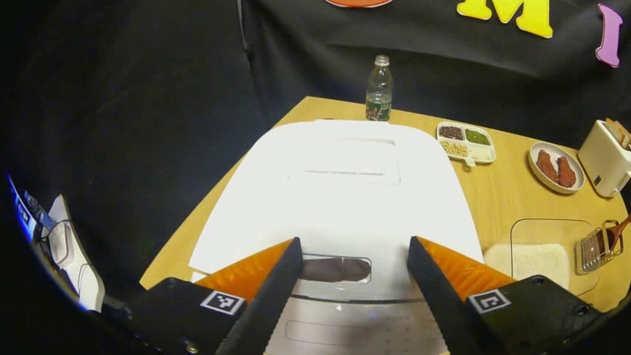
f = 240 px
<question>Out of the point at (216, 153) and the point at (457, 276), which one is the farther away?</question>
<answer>the point at (216, 153)</answer>
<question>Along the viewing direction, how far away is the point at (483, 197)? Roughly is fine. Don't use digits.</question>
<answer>three hundred forty-four millimetres</answer>
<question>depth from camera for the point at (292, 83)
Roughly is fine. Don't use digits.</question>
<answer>seven hundred sixty-one millimetres</answer>
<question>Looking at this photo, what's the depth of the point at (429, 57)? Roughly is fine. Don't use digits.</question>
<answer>five hundred nineteen millimetres</answer>
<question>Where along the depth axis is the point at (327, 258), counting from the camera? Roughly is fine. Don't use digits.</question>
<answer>one hundred fifty-five millimetres</answer>
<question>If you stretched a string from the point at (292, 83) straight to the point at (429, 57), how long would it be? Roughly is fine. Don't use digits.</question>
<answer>four hundred seventy-four millimetres</answer>
